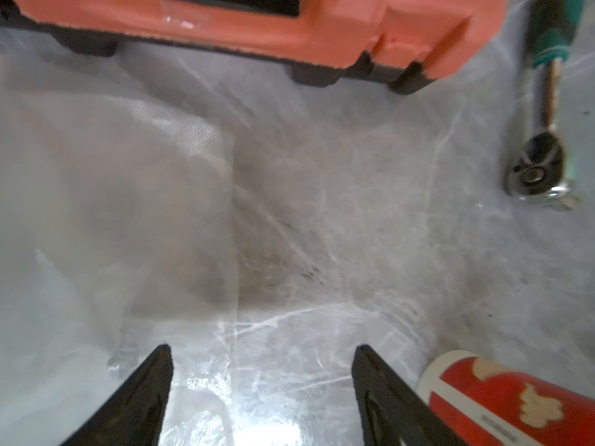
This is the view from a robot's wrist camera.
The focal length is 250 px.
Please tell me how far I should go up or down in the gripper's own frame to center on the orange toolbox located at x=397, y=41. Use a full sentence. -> For the arm to point straight at the orange toolbox located at x=397, y=41, its up/down shift in the gripper's own frame is 10.4 centimetres up.
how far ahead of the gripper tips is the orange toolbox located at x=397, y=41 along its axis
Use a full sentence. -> Projected onto the approach axis, the distance from the fingertips to the orange toolbox located at x=397, y=41 comes to 7.5 centimetres.
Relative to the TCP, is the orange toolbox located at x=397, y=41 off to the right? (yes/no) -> Yes
